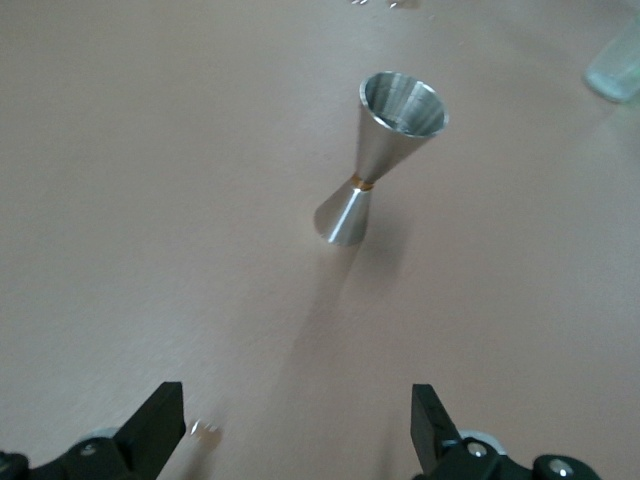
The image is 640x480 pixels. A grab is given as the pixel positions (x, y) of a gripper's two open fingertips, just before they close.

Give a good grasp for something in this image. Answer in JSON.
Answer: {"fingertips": [[328, 114], [437, 172]]}

